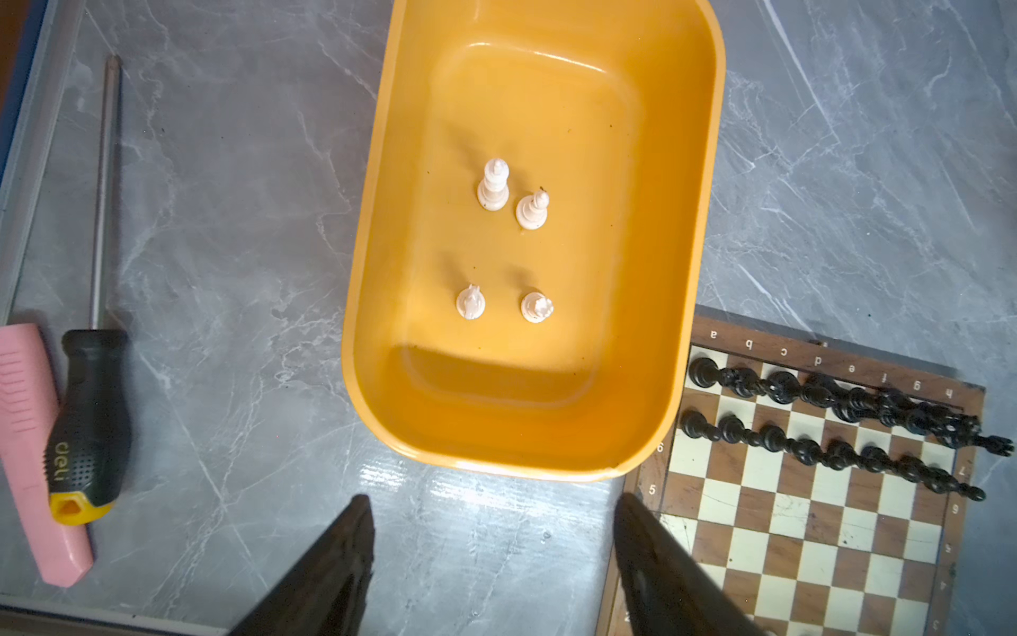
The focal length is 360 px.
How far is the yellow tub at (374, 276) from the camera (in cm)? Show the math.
Actual size ~ 16.4 cm
Edges: (362, 204), (702, 251)
Size in pixels = sqrt((702 - 362)**2 + (251 - 204)**2) = 343 px
Depth = focal length * actual size / size in pixels = 360 * 16.4 / 343 = 17.2 cm
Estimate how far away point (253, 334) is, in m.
0.221
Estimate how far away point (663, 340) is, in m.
0.188
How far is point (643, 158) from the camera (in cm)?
22.9
